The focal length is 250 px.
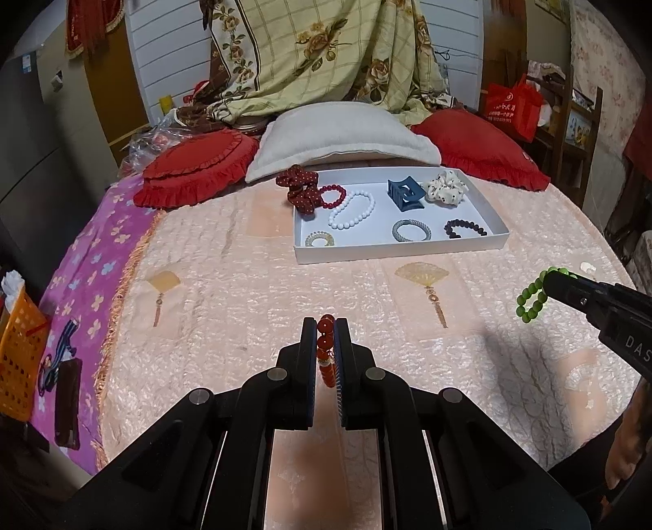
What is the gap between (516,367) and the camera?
0.21m

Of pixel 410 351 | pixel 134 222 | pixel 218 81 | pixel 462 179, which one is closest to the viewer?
pixel 410 351

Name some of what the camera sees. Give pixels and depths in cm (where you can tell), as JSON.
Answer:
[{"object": "red bead bracelet", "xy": [326, 347]}, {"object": "bed", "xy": [408, 367], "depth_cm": 24.0}]

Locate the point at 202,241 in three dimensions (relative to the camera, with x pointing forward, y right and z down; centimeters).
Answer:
(40.4, -21.0, -4.4)

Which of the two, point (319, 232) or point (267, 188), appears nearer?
point (319, 232)

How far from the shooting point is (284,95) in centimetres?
80.6

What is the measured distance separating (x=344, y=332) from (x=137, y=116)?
148.2 centimetres

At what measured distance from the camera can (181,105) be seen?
0.90m

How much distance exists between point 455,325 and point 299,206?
28.4 centimetres

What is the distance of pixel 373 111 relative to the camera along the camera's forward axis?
1.684 ft

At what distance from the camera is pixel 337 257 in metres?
0.34

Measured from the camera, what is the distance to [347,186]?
0.47m

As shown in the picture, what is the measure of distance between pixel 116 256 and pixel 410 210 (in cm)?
60.9

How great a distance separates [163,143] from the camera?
0.78m

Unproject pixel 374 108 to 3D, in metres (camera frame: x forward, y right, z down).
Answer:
(0.542, 0.132, -0.406)

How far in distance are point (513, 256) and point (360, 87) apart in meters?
0.90

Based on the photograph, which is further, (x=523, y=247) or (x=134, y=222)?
(x=134, y=222)

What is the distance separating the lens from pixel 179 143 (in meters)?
0.56
